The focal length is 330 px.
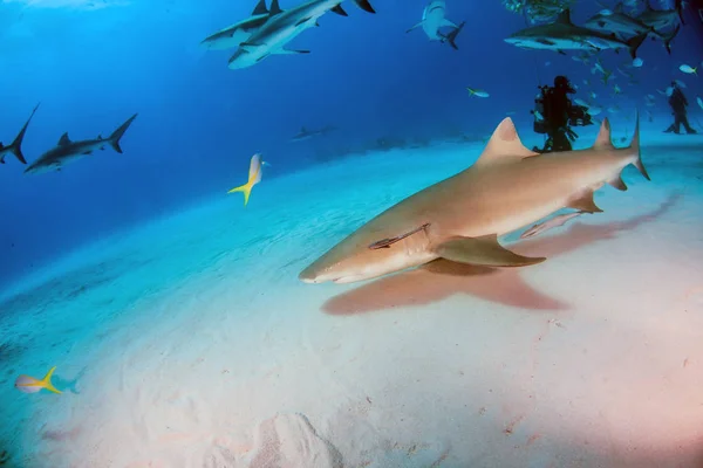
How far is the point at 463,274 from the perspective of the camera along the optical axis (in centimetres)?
378

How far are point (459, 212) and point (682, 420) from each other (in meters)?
2.10

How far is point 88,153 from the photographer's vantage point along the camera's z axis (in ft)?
25.0

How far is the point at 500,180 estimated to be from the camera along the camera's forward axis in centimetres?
354

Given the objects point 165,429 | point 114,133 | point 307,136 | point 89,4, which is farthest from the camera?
point 89,4

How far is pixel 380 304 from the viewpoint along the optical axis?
11.6 ft

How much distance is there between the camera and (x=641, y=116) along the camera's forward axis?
27031 mm

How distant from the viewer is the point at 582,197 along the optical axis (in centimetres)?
393

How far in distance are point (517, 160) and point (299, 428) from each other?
137 inches

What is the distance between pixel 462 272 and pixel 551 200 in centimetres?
126

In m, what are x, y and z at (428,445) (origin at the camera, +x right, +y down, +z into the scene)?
(0.47, 1.31, 2.04)

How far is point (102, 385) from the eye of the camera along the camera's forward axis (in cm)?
374

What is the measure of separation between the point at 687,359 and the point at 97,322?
781 cm

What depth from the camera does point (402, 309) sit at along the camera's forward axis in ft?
11.1

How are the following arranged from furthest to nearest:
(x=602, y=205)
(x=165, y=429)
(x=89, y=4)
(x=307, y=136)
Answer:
(x=89, y=4) → (x=307, y=136) → (x=602, y=205) → (x=165, y=429)

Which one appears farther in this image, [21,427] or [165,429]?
[21,427]

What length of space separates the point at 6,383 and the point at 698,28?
14.9 meters

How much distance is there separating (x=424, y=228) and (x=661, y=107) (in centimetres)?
4359

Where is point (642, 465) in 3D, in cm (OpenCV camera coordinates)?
(147, 117, 167)

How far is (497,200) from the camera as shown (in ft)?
11.3

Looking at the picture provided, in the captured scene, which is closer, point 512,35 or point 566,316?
point 566,316

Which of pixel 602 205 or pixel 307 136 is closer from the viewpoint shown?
pixel 602 205

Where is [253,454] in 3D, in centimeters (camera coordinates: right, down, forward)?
(-68, 154, 231)
